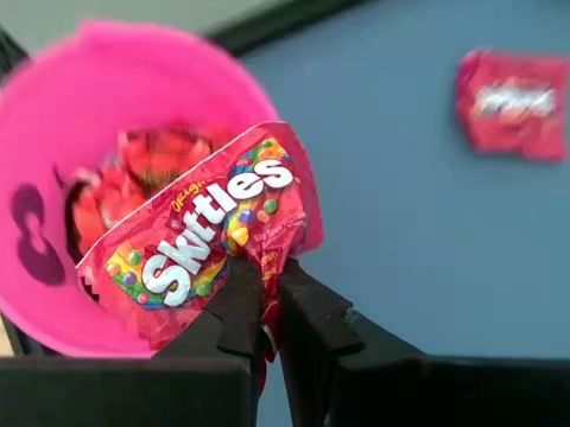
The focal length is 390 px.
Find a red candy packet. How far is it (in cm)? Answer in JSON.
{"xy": [235, 209], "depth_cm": 10.5}
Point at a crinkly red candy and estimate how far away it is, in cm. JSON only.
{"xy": [510, 84], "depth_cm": 26.4}
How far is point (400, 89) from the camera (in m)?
0.278
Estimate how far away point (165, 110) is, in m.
0.228
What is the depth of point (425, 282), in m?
0.262
